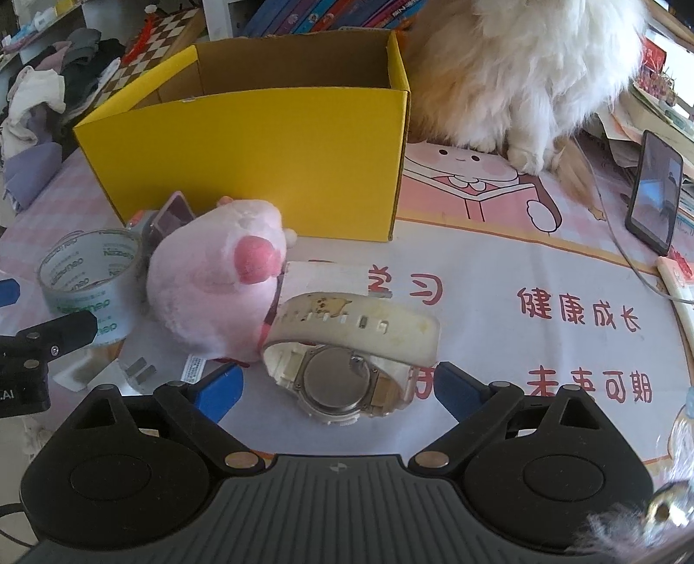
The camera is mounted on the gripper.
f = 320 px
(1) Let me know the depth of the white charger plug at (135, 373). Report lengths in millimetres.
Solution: 159
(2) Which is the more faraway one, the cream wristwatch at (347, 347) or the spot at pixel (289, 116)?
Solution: spot at pixel (289, 116)
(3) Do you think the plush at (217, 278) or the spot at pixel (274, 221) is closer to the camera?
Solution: plush at (217, 278)
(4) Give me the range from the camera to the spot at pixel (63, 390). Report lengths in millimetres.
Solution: 169
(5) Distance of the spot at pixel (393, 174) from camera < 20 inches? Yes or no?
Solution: Yes
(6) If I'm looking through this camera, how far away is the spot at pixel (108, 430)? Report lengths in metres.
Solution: 0.056
